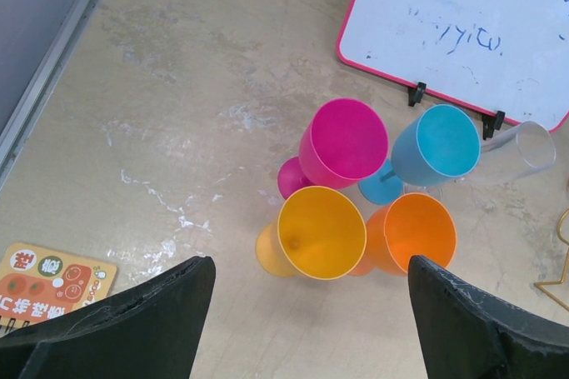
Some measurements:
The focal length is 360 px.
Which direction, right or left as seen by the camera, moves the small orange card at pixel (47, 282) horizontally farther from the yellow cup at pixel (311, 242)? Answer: Left.
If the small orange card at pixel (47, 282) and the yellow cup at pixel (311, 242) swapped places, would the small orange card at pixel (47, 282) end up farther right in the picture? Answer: Yes.
